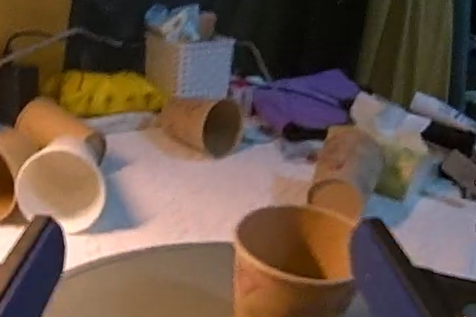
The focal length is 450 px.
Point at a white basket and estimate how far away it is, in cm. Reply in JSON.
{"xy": [184, 69], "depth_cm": 58.6}
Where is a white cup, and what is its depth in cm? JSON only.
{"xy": [61, 181], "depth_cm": 33.7}
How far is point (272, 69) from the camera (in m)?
1.33
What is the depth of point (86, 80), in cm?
53.7
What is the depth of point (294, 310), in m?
0.19
